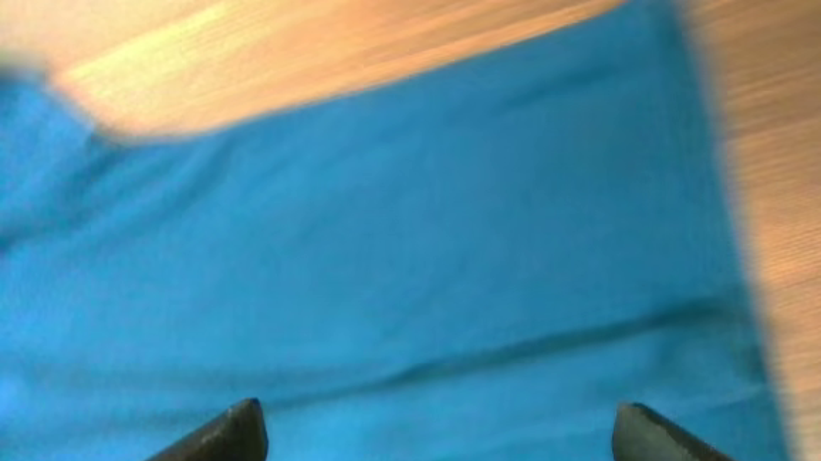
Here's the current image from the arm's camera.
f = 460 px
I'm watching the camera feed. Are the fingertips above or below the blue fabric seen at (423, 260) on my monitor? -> below
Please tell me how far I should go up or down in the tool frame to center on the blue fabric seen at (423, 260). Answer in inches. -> 1.8 inches down
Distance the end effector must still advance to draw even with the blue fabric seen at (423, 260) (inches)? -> roughly 6.8 inches
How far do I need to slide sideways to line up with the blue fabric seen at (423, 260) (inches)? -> 0.7 inches to the left
